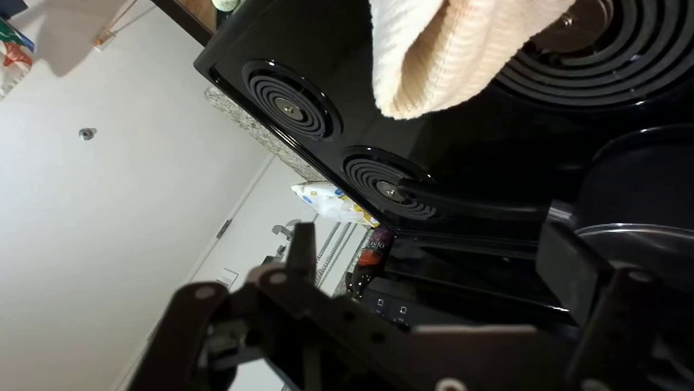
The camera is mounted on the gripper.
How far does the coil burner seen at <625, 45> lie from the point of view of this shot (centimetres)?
Looks like 31.0 centimetres.
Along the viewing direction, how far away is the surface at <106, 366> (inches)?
Approximately 85.6 inches.
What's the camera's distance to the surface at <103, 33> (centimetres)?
Roughly 218.0 centimetres.
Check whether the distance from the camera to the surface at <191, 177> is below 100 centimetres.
nope
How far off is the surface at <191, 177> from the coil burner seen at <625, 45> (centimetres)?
I'd say 237.6 centimetres.
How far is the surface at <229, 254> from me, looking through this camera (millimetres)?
That's 2166 millimetres.
